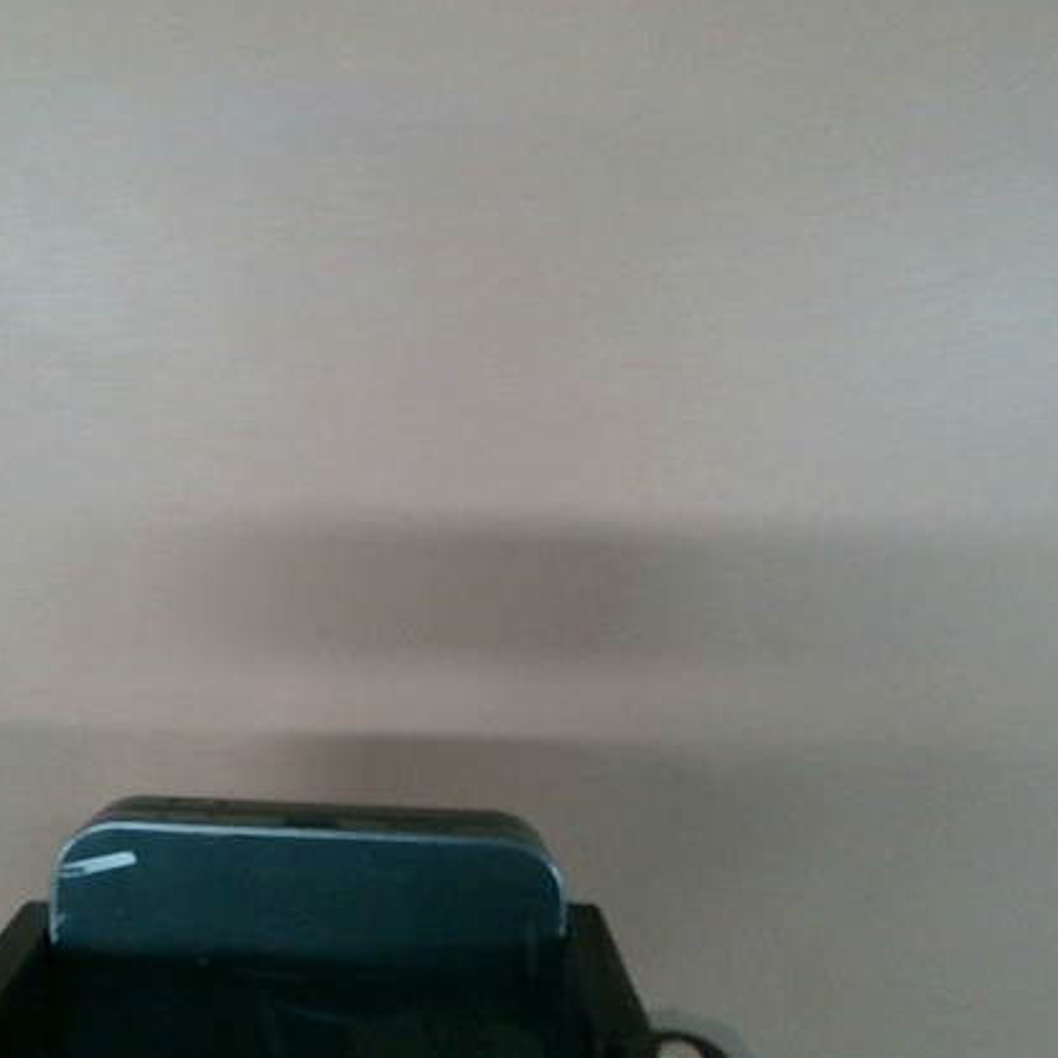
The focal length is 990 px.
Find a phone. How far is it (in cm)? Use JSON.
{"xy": [311, 995], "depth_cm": 13.7}
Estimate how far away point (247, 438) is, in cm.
21.8
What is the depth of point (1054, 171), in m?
0.217
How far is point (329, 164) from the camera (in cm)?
21.0
